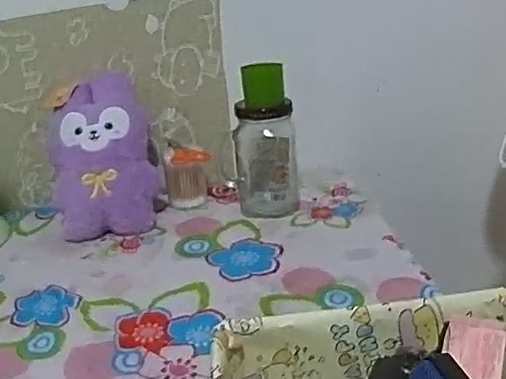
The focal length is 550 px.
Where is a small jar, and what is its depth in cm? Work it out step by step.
Location: (265, 141)
Edge pixels: (259, 64), (269, 217)
Span in pixels = √((269 − 259)² + (217 − 64)²) = 153 px
Actual span ≈ 18.9 cm
Depth = focal length × actual span ÷ span in pixels = 550 × 18.9 ÷ 153 = 67.9 cm
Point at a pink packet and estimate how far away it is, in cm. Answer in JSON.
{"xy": [477, 342], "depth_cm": 25.9}
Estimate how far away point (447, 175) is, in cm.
82.8
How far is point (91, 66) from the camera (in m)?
0.75
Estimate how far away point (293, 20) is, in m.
0.73
